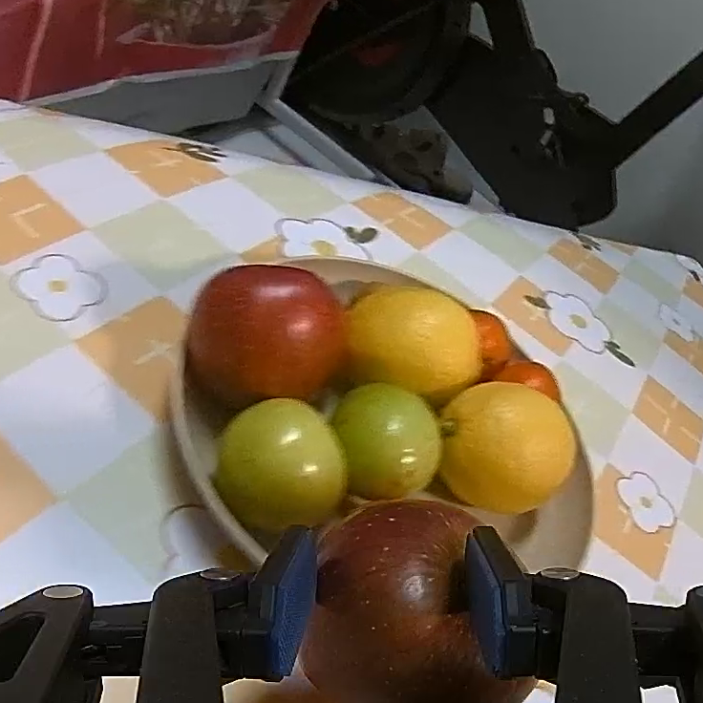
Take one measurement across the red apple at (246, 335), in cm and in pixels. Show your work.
True span ≈ 6.1 cm
Edge pixels: (187, 342), (344, 326)
Span in the image = √((344 - 187)² + (342 - 326)²) = 158 px
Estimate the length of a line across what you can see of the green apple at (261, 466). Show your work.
True span ≈ 4.6 cm
Edge pixels: (214, 474), (342, 453)
Span in the image = √((342 - 214)² + (474 - 453)²) = 130 px
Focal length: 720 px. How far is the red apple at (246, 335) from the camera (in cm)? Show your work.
Depth = focal length × true span / span in the image = 720 × 6.1 / 158 = 27.8 cm
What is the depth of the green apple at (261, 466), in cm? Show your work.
Depth = focal length × true span / span in the image = 720 × 4.6 / 130 = 25.5 cm
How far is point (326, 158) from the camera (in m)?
1.384
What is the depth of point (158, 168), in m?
0.390
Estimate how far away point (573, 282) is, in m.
0.511
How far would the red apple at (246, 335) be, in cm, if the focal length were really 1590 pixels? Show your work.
Depth = focal length × true span / span in the image = 1590 × 6.1 / 158 = 61.4 cm
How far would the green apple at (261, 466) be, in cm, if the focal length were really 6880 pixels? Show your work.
Depth = focal length × true span / span in the image = 6880 × 4.6 / 130 = 243.4 cm
